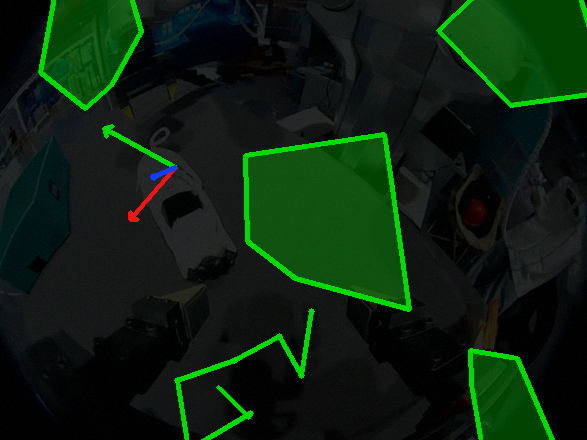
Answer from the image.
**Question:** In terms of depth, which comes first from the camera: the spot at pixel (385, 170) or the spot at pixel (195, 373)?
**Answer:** spot at pixel (195, 373)

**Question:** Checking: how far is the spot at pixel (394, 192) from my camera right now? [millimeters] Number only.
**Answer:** 751

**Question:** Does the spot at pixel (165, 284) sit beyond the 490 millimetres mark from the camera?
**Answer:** nope

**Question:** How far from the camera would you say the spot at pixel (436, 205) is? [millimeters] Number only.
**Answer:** 1604

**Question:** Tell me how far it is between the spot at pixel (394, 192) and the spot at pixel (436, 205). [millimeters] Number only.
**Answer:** 1392

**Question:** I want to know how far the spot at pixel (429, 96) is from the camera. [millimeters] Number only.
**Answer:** 376

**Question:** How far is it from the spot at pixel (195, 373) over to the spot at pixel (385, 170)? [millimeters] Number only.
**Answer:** 899

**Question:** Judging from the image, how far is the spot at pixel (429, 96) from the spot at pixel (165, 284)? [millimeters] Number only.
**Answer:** 786

